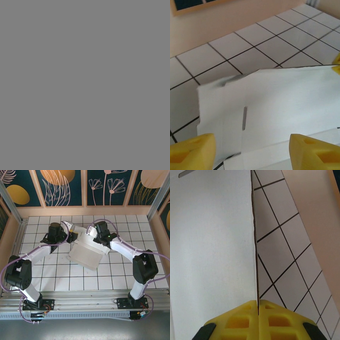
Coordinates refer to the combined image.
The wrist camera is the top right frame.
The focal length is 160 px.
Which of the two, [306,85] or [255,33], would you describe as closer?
[306,85]

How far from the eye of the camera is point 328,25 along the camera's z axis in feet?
1.924

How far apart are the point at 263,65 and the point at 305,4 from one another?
45.7cm

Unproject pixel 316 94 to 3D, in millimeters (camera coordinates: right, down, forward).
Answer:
(92, 14, 233)

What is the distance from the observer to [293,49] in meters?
0.471

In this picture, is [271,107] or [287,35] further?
[287,35]

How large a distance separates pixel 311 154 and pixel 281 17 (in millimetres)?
608

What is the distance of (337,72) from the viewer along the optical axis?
19.3 centimetres

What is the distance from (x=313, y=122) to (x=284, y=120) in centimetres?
6.9

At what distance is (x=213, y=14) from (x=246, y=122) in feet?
1.089

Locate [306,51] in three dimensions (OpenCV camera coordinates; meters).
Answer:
(0.155, -0.100, 0.470)

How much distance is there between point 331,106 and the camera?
26.8 centimetres

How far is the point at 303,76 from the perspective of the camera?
0.642 ft

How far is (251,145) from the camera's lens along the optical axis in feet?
0.826

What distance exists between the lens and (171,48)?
388 mm

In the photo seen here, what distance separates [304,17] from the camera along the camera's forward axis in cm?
61.1

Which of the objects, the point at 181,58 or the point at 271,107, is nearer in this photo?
the point at 271,107

